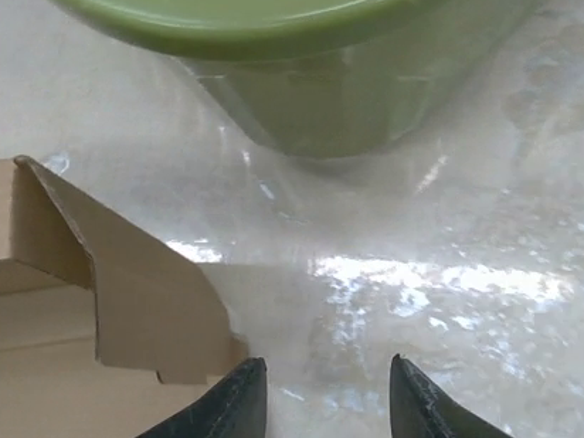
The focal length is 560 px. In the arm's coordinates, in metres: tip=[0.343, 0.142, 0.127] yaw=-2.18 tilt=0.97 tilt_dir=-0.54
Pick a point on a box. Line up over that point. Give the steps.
Box: at (71, 268)
Spot straight below the gripper: (352, 362)
Error right in the picture ≈ -0.074 m
Error up in the picture ≈ 0.029 m
Picture right, in the arm's axes = (cos(yaw), sin(yaw)) = (cos(-2.18), sin(-2.18)) = (-0.572, -0.820)
Picture up, in the arm's axes = (-sin(yaw), cos(yaw)) = (0.820, -0.572)
Move = error right × picture right + error up × picture up = -0.074 × (-0.572, -0.820) + 0.029 × (0.820, -0.572) = (0.066, 0.044) m
Target = tip + move = (0.343, 0.142) + (0.066, 0.044) = (0.409, 0.186) m
Length of the move = √(0.066² + 0.044²) = 0.079 m
Lined up before moving (within 0.02 m)? 0.079 ≥ 0.02, so no
